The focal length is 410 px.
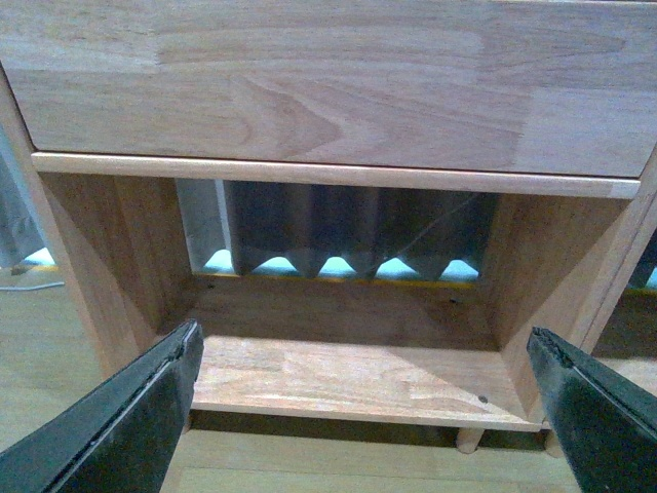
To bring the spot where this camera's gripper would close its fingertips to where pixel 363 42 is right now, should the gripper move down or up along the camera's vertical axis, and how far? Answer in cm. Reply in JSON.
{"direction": "up", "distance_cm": 17.9}

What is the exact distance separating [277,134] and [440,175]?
14.6 cm

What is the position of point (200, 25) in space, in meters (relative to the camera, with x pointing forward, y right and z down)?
(0.306, -0.096, -0.171)

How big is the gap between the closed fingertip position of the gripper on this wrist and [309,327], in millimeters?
626

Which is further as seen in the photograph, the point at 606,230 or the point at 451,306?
the point at 451,306

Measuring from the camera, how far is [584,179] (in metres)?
0.354

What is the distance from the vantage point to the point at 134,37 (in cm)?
31.3

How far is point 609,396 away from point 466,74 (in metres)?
0.293

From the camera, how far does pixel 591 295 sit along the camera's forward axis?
16.69 inches

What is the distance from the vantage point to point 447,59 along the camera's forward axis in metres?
0.308

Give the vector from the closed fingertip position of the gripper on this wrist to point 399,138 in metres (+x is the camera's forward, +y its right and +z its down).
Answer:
(0.242, 0.051, -0.117)

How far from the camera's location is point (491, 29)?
0.296 m

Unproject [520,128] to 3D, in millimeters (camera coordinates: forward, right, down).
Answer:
(334, 158, -101)

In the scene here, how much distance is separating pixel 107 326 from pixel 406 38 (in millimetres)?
465

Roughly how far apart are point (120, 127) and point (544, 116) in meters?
0.355

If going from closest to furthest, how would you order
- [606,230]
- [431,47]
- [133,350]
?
[431,47] → [606,230] → [133,350]

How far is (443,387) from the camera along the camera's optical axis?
1.975 feet

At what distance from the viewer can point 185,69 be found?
32.4cm

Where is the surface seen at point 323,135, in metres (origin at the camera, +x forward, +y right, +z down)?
(0.347, -0.004, -0.099)

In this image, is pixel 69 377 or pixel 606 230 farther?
pixel 69 377

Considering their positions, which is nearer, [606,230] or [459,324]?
[606,230]

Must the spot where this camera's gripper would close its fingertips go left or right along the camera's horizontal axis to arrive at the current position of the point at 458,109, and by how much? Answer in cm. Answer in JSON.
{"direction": "right", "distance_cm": 9.6}

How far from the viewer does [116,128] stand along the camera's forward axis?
354 millimetres

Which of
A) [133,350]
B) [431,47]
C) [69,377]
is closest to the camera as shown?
[431,47]

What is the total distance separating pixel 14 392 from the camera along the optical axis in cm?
72.7

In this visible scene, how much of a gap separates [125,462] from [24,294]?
1118 mm

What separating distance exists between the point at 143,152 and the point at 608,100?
0.389m
